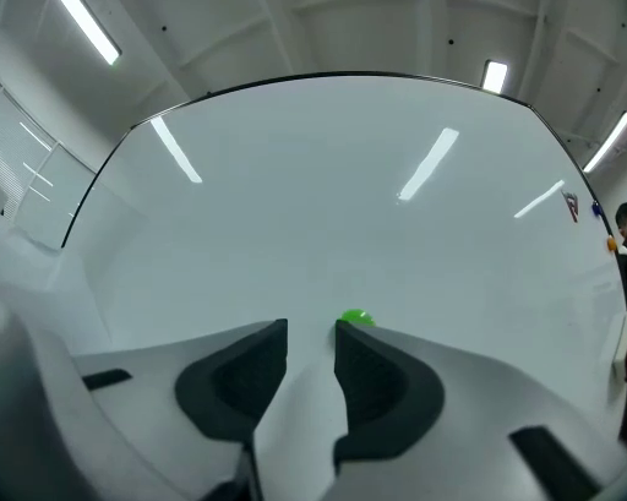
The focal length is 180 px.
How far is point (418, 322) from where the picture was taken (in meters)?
0.177

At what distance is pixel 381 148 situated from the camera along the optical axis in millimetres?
226

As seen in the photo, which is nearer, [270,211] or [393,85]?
[270,211]

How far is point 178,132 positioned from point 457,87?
0.631 m

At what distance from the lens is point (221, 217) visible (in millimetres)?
226

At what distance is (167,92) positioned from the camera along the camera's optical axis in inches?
62.72

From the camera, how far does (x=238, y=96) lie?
1.015ft

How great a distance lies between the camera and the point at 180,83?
5.073ft

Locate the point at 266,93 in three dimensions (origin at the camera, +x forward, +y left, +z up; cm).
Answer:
(29.6, 9.7, 32.1)

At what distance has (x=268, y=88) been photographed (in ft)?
0.996

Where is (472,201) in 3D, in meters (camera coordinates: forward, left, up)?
(0.198, -0.213, 0.060)

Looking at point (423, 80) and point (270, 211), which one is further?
point (423, 80)

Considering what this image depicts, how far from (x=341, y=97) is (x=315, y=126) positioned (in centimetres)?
9.5

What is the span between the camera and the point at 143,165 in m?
0.284

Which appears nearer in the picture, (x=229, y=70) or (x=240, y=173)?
(x=240, y=173)

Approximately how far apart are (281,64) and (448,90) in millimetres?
2510

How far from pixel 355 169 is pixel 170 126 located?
0.444m

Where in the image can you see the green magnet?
(354, 319)
